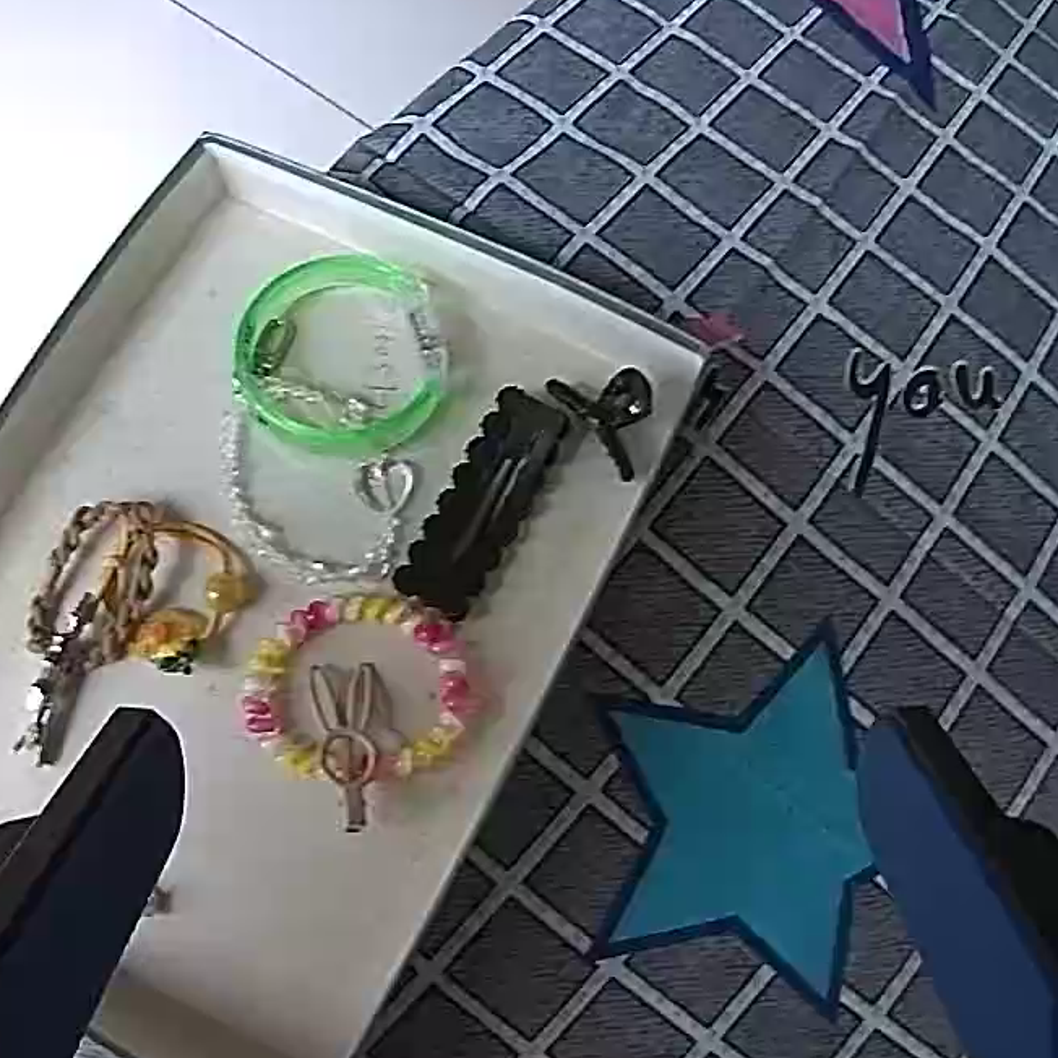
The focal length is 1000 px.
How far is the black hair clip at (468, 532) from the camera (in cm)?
33.5
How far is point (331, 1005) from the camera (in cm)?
27.8
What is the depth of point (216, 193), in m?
0.373
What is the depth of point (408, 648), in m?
0.317
